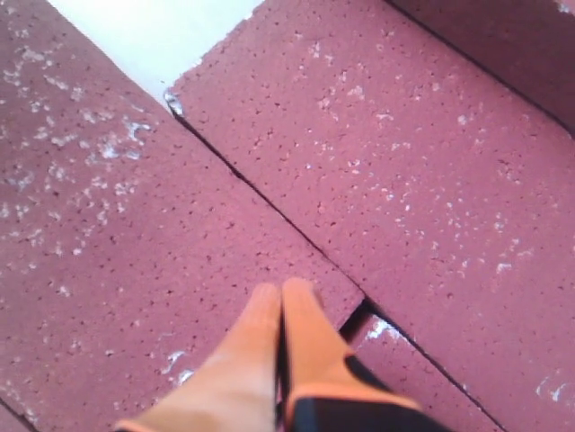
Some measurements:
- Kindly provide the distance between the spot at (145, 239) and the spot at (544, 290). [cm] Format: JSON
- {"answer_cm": 16.5}
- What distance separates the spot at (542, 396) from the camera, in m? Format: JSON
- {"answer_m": 0.184}
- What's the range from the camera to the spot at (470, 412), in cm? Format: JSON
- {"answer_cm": 18.0}
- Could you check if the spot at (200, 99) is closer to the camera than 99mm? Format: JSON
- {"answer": false}
